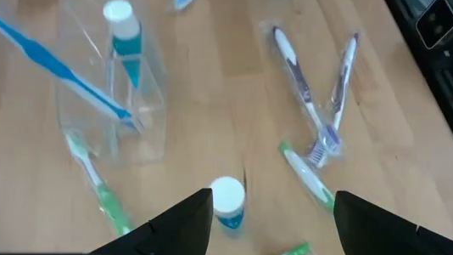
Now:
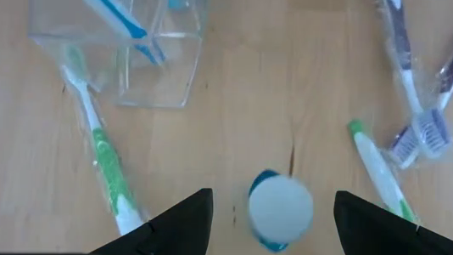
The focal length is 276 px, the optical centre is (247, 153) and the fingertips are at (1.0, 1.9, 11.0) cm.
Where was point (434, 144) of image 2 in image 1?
[332, 147]
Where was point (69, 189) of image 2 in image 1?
[84, 232]
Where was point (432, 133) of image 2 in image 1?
[329, 140]
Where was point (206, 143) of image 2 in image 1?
[181, 179]
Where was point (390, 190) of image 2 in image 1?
[315, 183]
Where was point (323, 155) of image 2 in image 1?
[266, 170]
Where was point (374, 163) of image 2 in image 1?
[300, 167]
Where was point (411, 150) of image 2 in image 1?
[321, 153]
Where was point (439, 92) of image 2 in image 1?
[333, 112]
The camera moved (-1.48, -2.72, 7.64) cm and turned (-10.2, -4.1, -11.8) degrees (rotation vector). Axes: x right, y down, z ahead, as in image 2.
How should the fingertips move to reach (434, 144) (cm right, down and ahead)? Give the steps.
Match in image 1: (332, 147)
Lens distortion: small
Corrected for the turn = (332, 147) rotated by (10.2, 4.1, 11.8) degrees = (360, 117)
Shift in x = 360 − 434 = -74 px
Pixels from centre = 360 − 247 = 113 px
Depth = (focal length × move right − pixels from centre × move ahead) / shift = (276 × (-1.48) − 113 × 7.64) / (-74) = (-408.48 − 863.32) / (-74) = -1271.8 / (-74) = 17.2 cm
Right of the camera ≈ 11.8 cm
Down from the camera ≈ -0.5 cm
From the fingertips = (right, down, depth) − fingertips = (11.8, -0.5, 17.2) − (1.0, 1.9, 11.0) = (10.8, -2.4, 6.2) cm
Would the fingertips close on that exact spot? no
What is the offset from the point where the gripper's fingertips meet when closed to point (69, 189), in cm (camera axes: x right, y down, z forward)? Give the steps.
Match in image 1: (84, 232)
Lens distortion: small
Corrected for the turn = (84, 232) rotated by (10.2, 4.1, 11.8) degrees = (106, 149)
Shift in y = 149 − 189 = -40 px
Pixels from centre = 149 − 153 = -4 px
Depth = (focal length × move down − pixels from centre × move ahead) / shift = (276 × (-2.72) − (-4) × 7.64) / (-40) = (-750.72 − (-30.56)) / (-40) = -720.16 / (-40) = 18.0 cm
Right of the camera ≈ -11.8 cm
Down from the camera ≈ 2.4 cm
From the fingertips = (right, down, depth) − fingertips = (-11.8, 2.4, 18.0) − (1.0, 1.9, 11.0) = (-12.8, 0.5, 7.0) cm
Would the fingertips close on that exact spot? no
